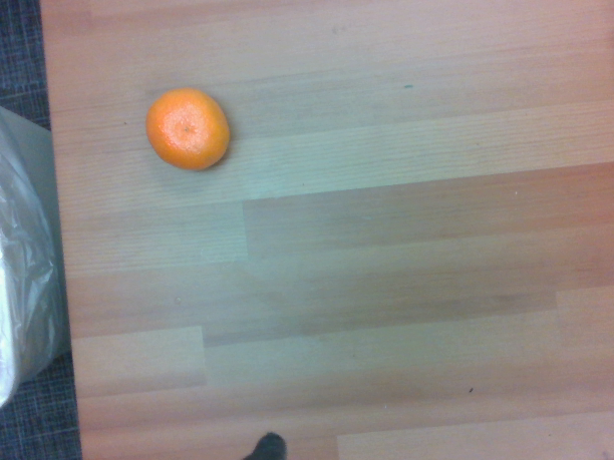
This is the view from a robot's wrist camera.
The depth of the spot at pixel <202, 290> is 445 mm.
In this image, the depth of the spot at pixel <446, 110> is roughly 444 mm.
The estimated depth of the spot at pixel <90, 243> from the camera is 448 mm.
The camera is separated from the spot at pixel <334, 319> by 443 mm.
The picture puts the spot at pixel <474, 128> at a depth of 443 mm.
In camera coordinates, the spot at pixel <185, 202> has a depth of 447 mm.
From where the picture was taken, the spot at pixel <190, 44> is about 450 mm away.
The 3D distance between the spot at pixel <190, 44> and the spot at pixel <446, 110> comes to 194 mm.
